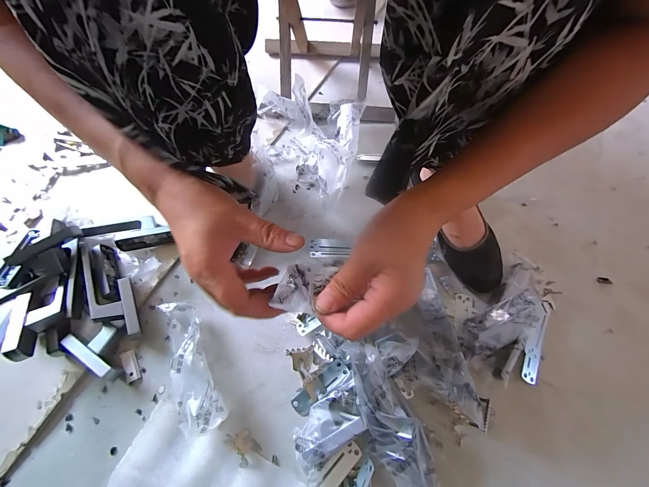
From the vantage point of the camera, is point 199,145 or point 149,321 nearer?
point 199,145

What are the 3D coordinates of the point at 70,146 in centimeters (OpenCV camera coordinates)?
(-54.6, -20.9, 59.3)

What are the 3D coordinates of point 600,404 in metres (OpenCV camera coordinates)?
(0.399, 0.233, 0.398)

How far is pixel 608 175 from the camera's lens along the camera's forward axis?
54.5 centimetres

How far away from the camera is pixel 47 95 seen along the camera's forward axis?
0.752 feet

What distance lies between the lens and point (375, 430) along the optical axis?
33.5 centimetres

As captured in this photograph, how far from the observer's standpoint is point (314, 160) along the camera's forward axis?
51.4 cm

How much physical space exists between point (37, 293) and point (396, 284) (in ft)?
1.76

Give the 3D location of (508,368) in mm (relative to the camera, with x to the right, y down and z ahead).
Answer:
(256, 175, 383)

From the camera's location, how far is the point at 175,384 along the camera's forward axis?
372 mm

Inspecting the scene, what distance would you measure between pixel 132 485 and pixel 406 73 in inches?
22.07

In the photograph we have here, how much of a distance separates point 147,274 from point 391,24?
472mm

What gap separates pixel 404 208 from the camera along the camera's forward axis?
0.22 m

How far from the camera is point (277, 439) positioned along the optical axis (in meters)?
0.38

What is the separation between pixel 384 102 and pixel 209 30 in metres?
0.56

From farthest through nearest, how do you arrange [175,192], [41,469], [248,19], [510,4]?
[41,469], [248,19], [175,192], [510,4]

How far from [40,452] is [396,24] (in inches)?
25.86

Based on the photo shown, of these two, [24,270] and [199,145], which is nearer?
[199,145]

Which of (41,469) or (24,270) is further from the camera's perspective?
(24,270)

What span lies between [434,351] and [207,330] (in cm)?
34.3

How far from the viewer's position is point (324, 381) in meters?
0.39

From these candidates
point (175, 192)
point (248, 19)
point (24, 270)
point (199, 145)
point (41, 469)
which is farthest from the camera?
point (24, 270)

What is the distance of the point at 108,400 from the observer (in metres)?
0.41
